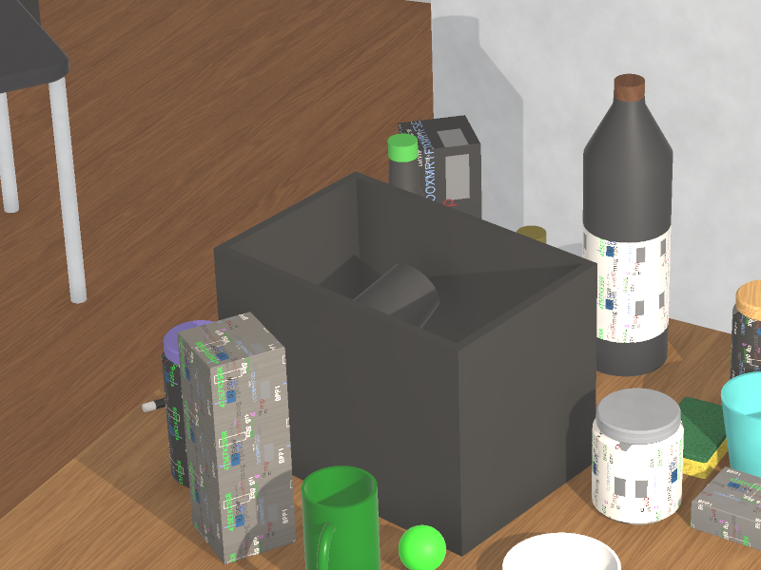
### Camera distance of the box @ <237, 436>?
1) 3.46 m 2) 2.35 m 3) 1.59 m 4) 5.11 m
2

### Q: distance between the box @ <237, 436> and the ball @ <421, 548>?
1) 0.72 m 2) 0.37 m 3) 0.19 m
3

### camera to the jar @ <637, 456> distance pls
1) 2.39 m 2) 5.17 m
1

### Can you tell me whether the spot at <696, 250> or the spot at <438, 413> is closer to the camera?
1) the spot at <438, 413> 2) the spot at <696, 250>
1

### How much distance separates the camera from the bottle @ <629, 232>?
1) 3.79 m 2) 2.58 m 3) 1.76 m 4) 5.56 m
2

